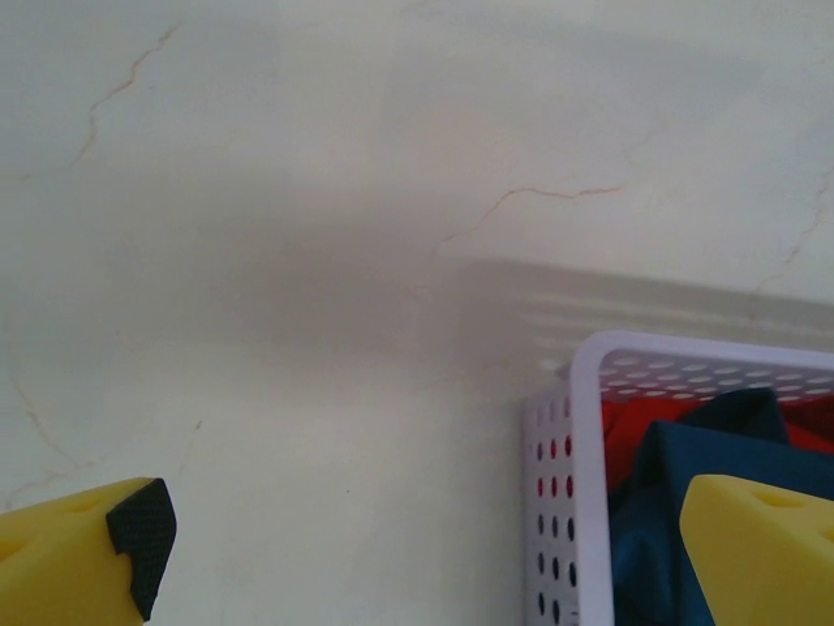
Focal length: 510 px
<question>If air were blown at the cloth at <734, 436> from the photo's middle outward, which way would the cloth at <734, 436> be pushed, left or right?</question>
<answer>Right.</answer>
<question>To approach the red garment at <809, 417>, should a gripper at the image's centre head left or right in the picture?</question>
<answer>Right.</answer>
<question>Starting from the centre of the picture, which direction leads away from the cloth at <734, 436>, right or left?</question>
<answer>Left.</answer>
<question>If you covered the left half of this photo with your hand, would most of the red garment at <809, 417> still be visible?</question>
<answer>Yes.</answer>
